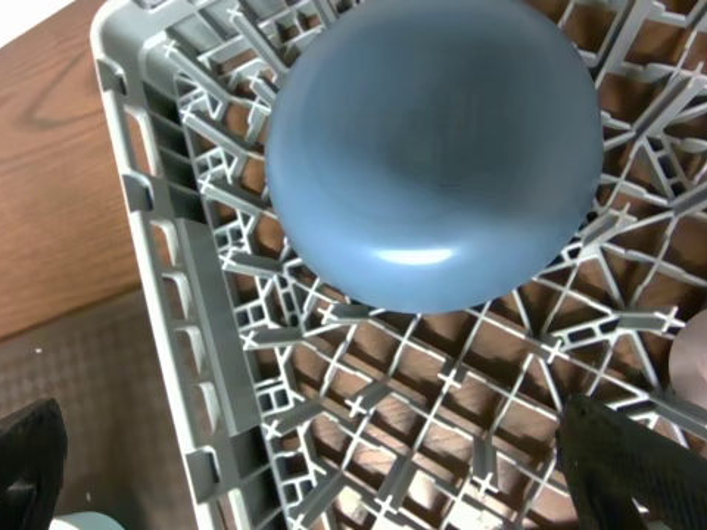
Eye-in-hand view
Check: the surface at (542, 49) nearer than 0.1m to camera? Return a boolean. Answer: False
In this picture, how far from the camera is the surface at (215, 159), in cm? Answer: About 39.8cm.
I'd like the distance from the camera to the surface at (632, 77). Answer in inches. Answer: 12.7in.
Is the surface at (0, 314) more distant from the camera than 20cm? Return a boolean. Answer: True
